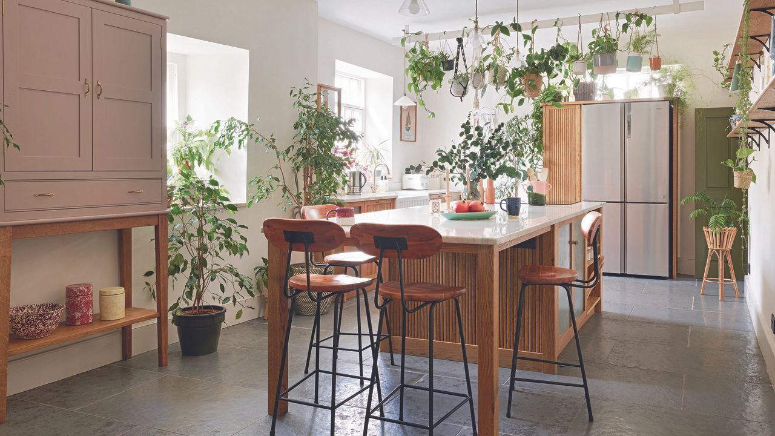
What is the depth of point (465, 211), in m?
3.465
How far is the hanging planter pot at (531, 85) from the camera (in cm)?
387.9
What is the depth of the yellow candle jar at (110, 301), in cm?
353.9
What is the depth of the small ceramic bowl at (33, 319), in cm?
310.4
